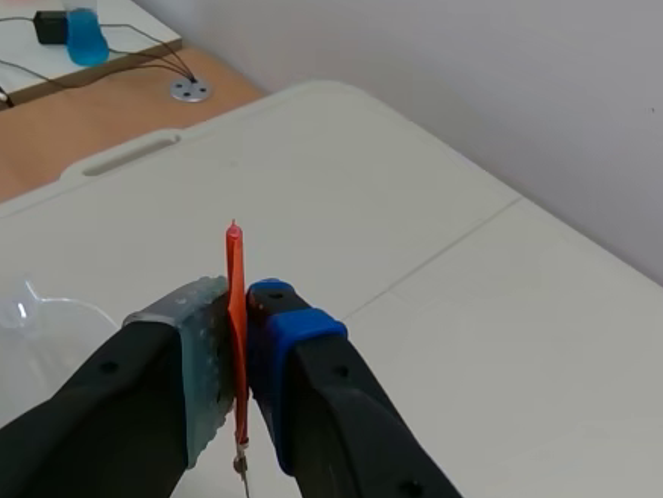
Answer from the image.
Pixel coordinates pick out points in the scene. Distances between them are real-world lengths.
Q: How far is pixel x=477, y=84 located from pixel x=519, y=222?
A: Around 8.9 inches.
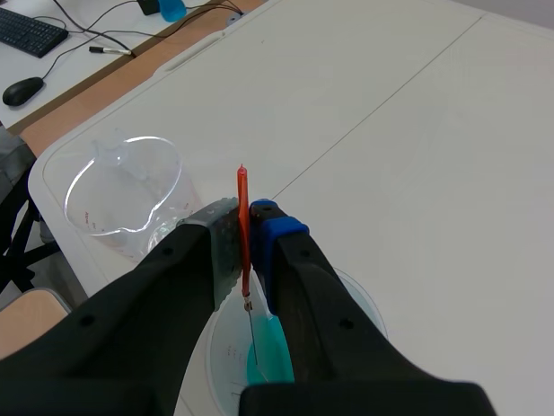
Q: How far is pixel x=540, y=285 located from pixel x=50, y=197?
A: Around 18.6 inches.
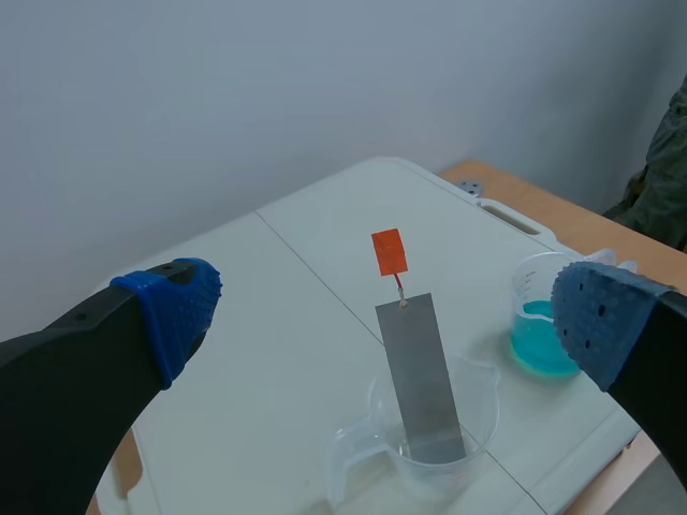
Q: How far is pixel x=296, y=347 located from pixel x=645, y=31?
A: Around 57.2 inches.
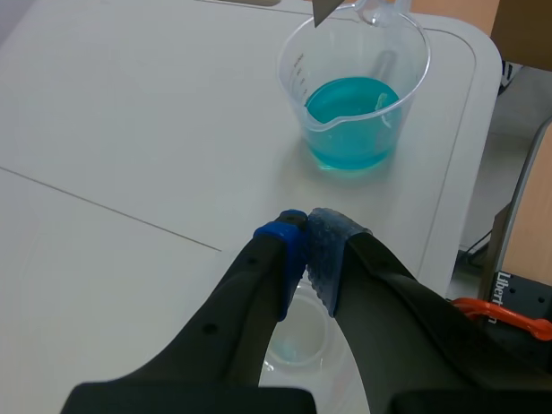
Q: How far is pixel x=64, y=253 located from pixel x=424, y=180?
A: Around 12.4 inches.
